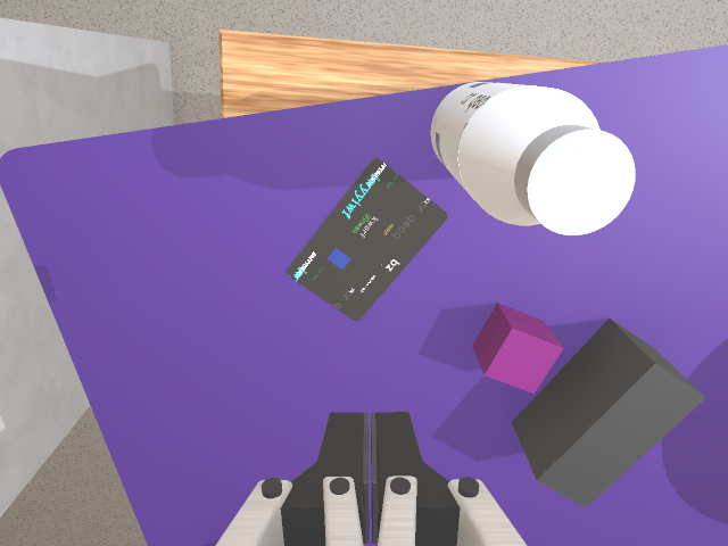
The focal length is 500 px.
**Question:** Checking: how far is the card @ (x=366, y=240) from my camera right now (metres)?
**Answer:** Close to 0.290 metres.

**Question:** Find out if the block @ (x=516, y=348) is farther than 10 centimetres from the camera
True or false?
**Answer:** True

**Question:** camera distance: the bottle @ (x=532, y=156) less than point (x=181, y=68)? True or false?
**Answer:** True

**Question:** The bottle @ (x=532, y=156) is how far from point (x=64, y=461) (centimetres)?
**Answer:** Estimated: 173.4 centimetres.

